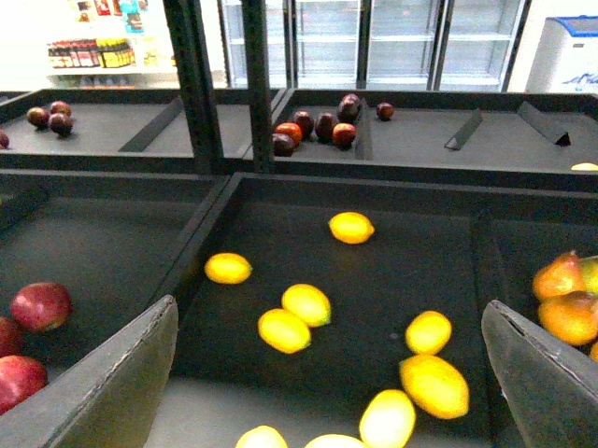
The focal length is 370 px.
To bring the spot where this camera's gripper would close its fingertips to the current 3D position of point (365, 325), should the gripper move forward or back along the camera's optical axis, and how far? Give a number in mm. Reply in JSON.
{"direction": "forward", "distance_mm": 518}

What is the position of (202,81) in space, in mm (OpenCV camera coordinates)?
(-215, -327, 823)

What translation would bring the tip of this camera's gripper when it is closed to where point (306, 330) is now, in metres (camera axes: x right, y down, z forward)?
(0.003, 0.136, 0.474)

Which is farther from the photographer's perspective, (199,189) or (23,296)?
(199,189)

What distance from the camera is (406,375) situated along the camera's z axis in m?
0.50

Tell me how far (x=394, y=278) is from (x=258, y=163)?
429 millimetres

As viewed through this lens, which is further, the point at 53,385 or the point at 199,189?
the point at 199,189

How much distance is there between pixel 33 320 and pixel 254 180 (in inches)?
20.22

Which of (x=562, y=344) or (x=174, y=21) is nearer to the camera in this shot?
(x=562, y=344)

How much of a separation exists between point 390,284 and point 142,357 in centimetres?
65.3

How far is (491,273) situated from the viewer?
2.095ft

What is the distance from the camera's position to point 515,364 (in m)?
0.09

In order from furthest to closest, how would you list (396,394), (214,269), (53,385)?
1. (214,269)
2. (396,394)
3. (53,385)

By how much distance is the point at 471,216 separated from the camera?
0.84 m

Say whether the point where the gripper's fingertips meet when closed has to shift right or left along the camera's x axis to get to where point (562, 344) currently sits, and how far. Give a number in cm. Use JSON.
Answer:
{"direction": "right", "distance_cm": 4.8}

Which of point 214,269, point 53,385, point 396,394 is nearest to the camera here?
point 53,385

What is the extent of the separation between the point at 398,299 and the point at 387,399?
232 millimetres

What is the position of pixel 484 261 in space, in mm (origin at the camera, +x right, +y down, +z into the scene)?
(342, 62, 683)

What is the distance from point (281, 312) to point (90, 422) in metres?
0.54

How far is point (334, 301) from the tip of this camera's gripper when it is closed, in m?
0.58

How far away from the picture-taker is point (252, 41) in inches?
30.09

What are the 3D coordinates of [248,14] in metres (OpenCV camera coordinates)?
(-0.102, -0.428, 0.737)

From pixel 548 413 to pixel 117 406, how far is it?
0.286ft

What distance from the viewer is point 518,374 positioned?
0.08 meters

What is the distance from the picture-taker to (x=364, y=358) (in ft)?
1.84

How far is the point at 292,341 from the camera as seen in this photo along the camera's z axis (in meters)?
0.56

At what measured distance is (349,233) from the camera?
30.37 inches
